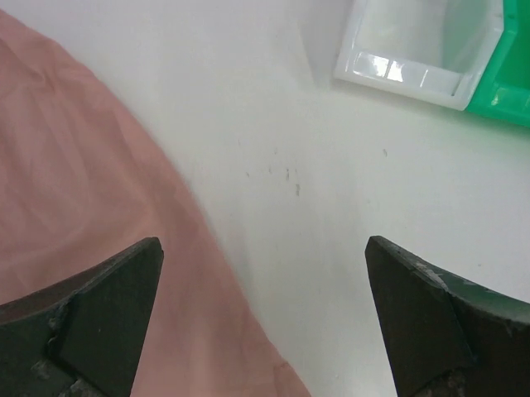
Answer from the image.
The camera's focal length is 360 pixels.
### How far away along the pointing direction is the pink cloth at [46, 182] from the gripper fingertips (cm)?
9.8 centimetres

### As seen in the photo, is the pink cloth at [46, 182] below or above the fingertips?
above

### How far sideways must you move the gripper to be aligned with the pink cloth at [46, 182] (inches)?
6.4 inches to the left

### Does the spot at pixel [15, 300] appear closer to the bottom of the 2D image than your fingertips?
yes

